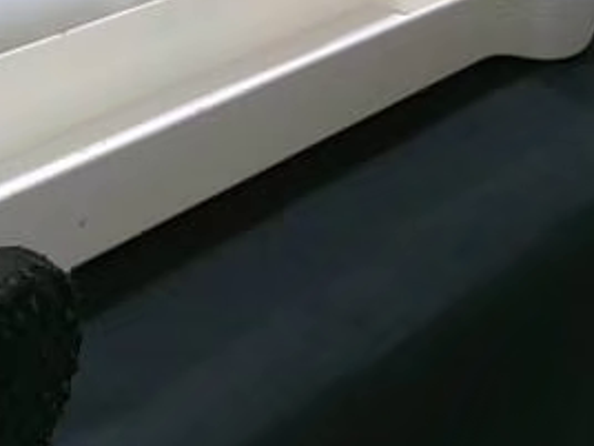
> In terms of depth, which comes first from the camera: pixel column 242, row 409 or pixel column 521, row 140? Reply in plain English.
Looks like pixel column 242, row 409.
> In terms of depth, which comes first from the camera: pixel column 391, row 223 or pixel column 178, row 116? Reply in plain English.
Looks like pixel column 178, row 116.
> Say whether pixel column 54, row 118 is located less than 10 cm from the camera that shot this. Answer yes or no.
No.
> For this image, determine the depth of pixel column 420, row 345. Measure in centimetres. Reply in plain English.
Pixel column 420, row 345 sits about 21.7 cm away.
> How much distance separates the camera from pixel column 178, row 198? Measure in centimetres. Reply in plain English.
Looks like 22.0 cm.
